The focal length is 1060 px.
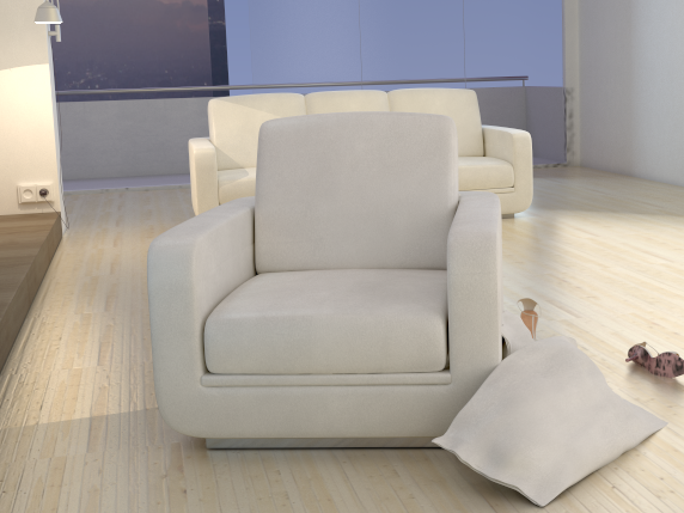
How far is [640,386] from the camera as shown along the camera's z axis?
3.21m

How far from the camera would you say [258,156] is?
3375 millimetres

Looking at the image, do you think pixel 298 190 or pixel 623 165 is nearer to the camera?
pixel 298 190

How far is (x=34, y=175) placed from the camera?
685 cm

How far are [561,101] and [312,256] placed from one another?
24.1 ft

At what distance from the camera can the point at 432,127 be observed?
3.30 metres

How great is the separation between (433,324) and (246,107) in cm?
462

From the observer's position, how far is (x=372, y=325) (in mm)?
2735

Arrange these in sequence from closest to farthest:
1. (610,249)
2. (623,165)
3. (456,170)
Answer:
(456,170) < (610,249) < (623,165)

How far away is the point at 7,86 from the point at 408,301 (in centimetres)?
466

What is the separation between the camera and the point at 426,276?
3.10 m

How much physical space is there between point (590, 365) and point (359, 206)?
0.88m

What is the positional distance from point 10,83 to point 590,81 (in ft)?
17.7

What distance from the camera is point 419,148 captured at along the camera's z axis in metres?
3.28

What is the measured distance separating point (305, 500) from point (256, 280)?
2.77ft

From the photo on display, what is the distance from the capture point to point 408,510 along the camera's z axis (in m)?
2.42

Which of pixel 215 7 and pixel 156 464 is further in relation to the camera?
pixel 215 7

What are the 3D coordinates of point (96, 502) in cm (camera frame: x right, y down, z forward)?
(-57, 58, 259)

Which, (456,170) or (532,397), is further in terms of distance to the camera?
(456,170)

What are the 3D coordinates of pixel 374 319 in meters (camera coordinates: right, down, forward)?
(0.09, 0.16, 2.74)

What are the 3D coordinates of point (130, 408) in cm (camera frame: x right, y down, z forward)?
(-63, 46, 330)

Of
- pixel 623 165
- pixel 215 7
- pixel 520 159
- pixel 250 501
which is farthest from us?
pixel 215 7

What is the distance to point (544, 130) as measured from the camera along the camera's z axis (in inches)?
400
